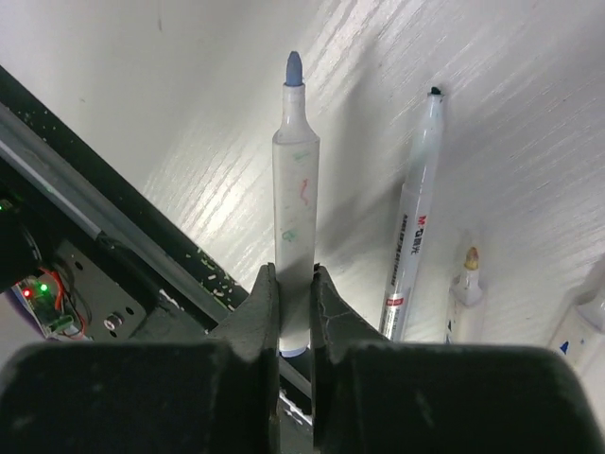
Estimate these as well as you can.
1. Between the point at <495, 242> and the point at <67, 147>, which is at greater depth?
point at <67, 147>
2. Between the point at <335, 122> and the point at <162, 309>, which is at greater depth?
point at <162, 309>
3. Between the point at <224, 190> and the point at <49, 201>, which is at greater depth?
point at <49, 201>
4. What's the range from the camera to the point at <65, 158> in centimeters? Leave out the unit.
21.0
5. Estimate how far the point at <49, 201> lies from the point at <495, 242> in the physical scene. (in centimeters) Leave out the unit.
22.8
